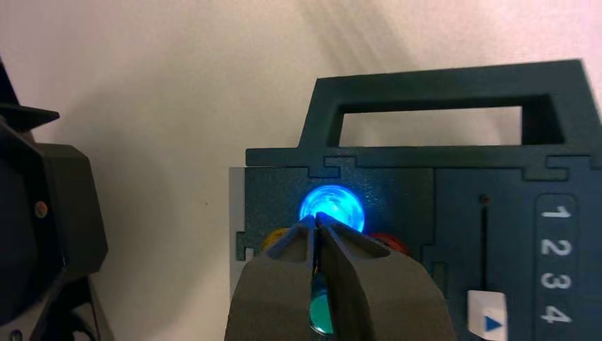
Q1. Guess how far the lit blue button at pixel [334, 204] is from the lens. Report lengths in centimetres.
A1. 15.2 centimeters.

Q2. Guess how far the spot at pixel [121, 224] is from the lens. Report lengths in centimetres.
A2. 30.6 centimeters.

Q3. Guess how far the spot at pixel [520, 267] is from the lens. Report lengths in centimetres.
A3. 13.6 centimeters.

